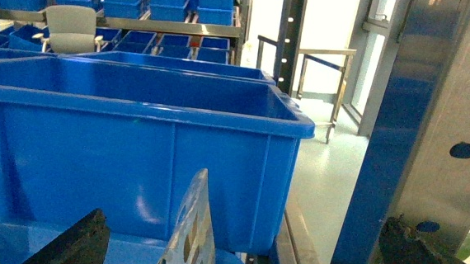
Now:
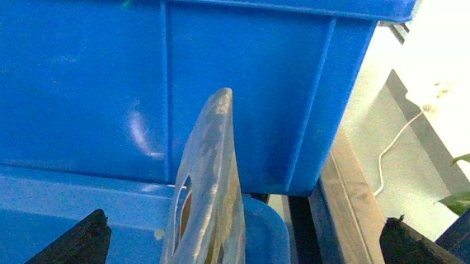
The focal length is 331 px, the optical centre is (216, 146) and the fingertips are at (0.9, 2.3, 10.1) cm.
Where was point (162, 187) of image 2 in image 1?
[161, 241]
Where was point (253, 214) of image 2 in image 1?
[224, 260]
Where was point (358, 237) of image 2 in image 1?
out of view
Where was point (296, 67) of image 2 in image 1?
[251, 163]
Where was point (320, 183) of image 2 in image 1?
[275, 245]
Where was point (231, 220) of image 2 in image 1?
[204, 238]
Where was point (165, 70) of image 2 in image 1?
[171, 164]
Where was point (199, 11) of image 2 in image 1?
[194, 128]
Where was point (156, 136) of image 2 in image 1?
[160, 207]
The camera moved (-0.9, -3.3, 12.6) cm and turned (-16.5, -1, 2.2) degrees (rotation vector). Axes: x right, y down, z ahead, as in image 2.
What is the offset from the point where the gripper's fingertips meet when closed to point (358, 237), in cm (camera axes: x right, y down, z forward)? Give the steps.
Same point in image 1: out of view, so can't triangulate
Depth by eye ≈ 24.5 cm
Right of the camera = (x - centre x) * depth / focal length = (358 - 216) * 24.5 / 331 = 10.5 cm
Down from the camera = (y - centre y) * depth / focal length = (237 - 146) * 24.5 / 331 = 6.7 cm
From the fingertips = (right, down, depth) - fingertips = (10.5, 6.7, 24.5) - (0.9, 2.3, 10.1) = (9.6, 4.4, 14.4) cm
Between the fingers? no
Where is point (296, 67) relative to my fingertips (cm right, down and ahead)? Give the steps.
Same point in image 1: (251, 163)
Lens distortion: small
With the camera's turn undone = (251, 163) rotated by (16.5, 1, -2.2) degrees = (257, 65)
Shift in x = 257 - 296 = -39 px
Pixels from centre = 257 - 216 = 41 px
Depth = (focal length * move right - pixels from centre * move ahead) / shift = (331 * (-0.9) - 41 * 12.6) / (-39) = (-297.9 - 516.6) / (-39) = -814.5 / (-39) = 20.9 cm
Right of the camera = (x - centre x) * depth / focal length = (296 - 216) * 20.9 / 331 = 5.1 cm
Down from the camera = (y - centre y) * depth / focal length = (67 - 146) * 20.9 / 331 = -5.0 cm
From the fingertips = (right, down, depth) - fingertips = (5.1, -5.0, 20.9) - (0.9, 2.3, 10.1) = (4.2, -7.3, 10.8) cm
Between the fingers? no
